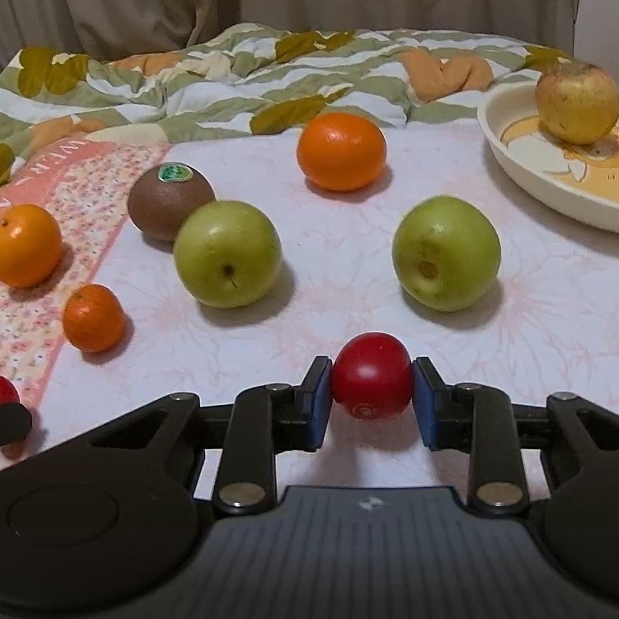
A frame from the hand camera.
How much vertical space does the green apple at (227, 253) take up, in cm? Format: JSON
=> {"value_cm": 4.7}
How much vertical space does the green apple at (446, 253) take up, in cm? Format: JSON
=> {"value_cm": 4.7}
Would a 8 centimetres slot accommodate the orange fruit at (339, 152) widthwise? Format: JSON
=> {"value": true}
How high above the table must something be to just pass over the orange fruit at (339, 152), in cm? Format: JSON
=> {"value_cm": 4.1}
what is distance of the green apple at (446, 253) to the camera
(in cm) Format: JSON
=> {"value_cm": 18.6}
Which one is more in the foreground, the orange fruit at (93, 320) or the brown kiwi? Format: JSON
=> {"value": "orange fruit"}
